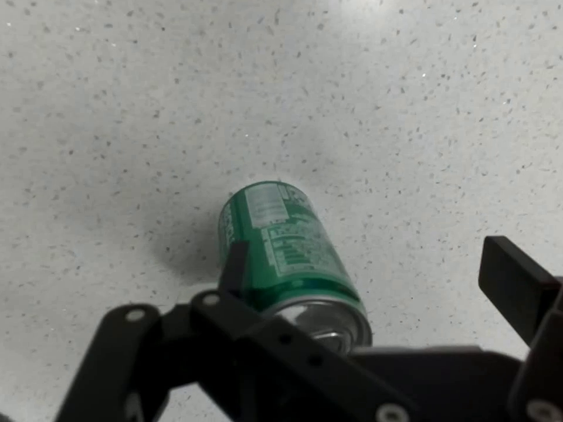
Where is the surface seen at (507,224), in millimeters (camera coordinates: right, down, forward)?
(151, 9, 287)

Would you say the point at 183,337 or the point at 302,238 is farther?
the point at 302,238

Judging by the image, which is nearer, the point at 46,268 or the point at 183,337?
the point at 183,337

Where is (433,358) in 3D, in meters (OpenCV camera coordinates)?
(0.034, 0.033, 0.095)

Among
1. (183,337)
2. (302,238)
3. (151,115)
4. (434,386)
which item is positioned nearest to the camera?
(434,386)

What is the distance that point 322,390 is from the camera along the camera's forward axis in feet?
0.250

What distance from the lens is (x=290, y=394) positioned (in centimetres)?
8.2

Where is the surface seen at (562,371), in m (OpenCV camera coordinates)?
(0.053, 0.030, 0.081)

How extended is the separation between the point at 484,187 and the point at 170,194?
0.631 feet

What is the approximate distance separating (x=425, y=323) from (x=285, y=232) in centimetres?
18.3

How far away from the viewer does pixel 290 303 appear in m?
0.149

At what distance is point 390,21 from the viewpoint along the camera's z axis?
219 mm

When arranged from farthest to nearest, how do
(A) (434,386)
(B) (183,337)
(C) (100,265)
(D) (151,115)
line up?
(C) (100,265) → (D) (151,115) → (B) (183,337) → (A) (434,386)

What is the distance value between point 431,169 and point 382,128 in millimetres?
43

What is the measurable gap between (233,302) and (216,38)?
0.144 metres

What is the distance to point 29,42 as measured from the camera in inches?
7.77

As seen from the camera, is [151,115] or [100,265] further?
[100,265]

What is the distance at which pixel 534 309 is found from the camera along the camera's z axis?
0.418 feet

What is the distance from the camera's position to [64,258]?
0.809 ft

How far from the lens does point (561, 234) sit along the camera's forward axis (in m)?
0.298

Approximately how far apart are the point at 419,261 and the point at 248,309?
20.6 centimetres

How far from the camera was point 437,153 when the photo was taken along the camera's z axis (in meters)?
0.255

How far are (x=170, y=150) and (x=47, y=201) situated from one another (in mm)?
71
